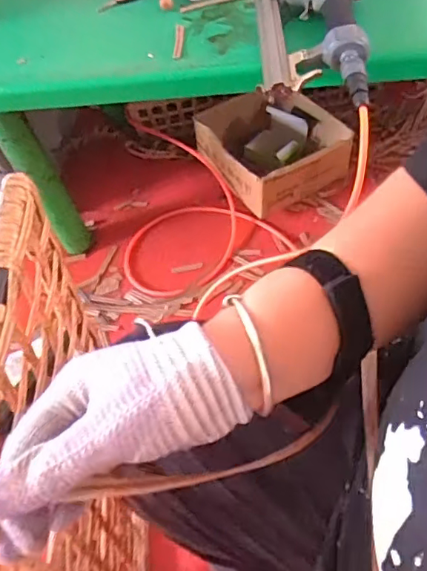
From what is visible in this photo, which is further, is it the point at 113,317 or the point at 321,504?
the point at 113,317

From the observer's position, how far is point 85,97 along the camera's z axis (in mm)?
702

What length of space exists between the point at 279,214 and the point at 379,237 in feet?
2.499

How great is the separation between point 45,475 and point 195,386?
2.93 inches

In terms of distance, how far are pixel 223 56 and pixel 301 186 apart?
0.424m

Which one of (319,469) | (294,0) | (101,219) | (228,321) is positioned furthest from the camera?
(101,219)

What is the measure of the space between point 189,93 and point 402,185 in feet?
1.403

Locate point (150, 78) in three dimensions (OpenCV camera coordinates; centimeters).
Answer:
(-8.3, -27.2, 67.2)

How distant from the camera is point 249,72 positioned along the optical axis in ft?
2.096

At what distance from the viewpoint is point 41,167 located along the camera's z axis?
3.096 ft

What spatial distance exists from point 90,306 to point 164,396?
2.734 ft

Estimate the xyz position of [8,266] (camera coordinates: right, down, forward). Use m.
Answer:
(-0.129, -0.015, 0.357)

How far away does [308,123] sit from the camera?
1.095 meters

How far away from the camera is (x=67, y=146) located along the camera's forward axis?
4.127 feet

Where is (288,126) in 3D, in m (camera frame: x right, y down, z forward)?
(0.160, -0.341, 1.087)

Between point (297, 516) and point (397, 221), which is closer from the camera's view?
point (397, 221)

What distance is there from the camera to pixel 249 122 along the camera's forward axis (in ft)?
3.621

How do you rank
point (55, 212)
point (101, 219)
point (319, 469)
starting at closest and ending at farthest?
point (319, 469) < point (55, 212) < point (101, 219)

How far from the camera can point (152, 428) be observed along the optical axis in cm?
26.3

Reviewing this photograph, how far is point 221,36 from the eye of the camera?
688 millimetres

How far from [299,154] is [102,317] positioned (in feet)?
1.695

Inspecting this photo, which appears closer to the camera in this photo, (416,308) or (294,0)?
(416,308)

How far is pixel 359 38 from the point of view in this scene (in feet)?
1.854
